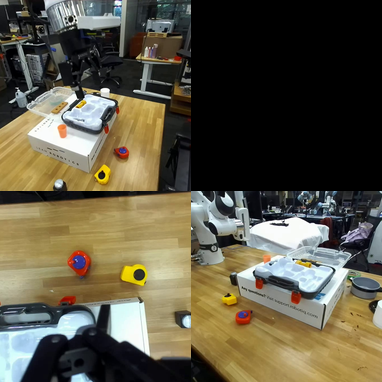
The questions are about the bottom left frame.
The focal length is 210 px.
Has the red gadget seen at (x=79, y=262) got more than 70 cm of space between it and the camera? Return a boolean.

False

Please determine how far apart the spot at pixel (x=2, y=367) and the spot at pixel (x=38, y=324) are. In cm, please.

11.1 cm

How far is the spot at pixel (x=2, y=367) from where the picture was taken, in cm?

44.7 cm

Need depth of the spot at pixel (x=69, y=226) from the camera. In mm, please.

569 mm

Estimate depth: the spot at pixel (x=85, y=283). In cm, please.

57.0 cm

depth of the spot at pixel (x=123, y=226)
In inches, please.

21.5 in

